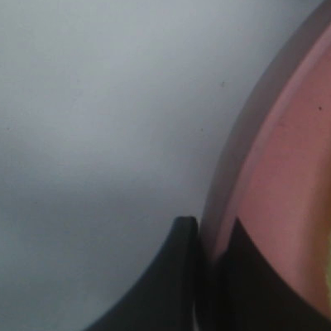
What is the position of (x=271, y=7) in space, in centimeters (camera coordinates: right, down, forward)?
(6.0, -8.9, 22.4)

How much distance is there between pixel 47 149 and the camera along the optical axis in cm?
20.5

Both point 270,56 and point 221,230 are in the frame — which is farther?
point 270,56

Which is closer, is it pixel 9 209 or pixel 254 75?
pixel 9 209

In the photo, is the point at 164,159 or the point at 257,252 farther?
the point at 164,159

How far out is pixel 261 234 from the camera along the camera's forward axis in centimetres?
12.3

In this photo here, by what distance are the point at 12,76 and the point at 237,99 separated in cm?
11.7

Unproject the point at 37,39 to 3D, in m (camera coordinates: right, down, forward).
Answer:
(-0.058, -0.057, 0.191)

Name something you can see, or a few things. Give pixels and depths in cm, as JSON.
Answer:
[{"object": "pink plate", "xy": [302, 163], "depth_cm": 11.9}]

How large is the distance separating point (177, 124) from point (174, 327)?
16.3 cm

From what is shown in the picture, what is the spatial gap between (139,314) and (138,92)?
0.153 metres

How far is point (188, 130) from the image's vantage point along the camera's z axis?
22.7 cm

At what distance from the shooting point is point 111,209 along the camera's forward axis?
8.88 inches

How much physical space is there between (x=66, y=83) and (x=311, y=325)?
0.164m

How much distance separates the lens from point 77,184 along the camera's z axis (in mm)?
215

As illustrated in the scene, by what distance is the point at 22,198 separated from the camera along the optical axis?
8.23 inches

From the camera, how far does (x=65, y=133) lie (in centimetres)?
20.6

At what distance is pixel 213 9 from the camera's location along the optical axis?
214mm
